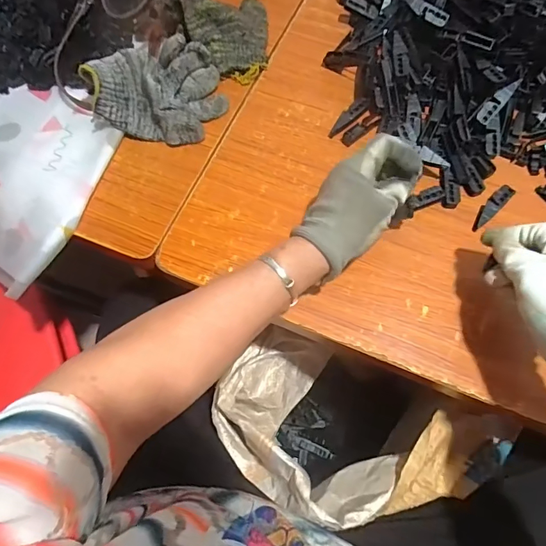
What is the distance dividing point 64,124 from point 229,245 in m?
0.256

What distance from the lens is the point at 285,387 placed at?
22.45 inches

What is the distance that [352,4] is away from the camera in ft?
1.790

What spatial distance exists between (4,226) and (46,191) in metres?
0.060

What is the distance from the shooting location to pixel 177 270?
1.448 feet

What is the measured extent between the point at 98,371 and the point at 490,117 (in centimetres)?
47.1

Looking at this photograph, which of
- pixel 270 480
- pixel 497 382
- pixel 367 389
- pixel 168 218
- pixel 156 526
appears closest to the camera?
pixel 156 526

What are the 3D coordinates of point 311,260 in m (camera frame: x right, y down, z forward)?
(0.032, -0.011, 0.356)

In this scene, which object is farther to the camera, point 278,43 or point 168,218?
point 278,43

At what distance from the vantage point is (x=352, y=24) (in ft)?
1.856

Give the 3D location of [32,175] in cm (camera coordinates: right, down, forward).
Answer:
(-26.8, -10.8, 47.0)

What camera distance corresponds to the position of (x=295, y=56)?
0.548 m

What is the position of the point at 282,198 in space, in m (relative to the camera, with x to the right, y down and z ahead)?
(0.010, -0.083, 0.471)

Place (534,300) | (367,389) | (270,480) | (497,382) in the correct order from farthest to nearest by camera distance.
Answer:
(367,389)
(270,480)
(497,382)
(534,300)

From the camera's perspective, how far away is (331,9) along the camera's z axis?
1.899 feet

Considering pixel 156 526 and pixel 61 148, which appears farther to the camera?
pixel 61 148

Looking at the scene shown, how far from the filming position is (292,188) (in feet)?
1.562

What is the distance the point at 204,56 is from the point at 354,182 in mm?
260

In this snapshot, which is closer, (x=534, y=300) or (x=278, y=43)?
(x=534, y=300)

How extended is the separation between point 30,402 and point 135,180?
0.287 meters

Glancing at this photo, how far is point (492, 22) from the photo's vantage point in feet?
1.585

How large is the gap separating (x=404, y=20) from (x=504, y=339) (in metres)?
0.397

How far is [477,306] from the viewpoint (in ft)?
1.366
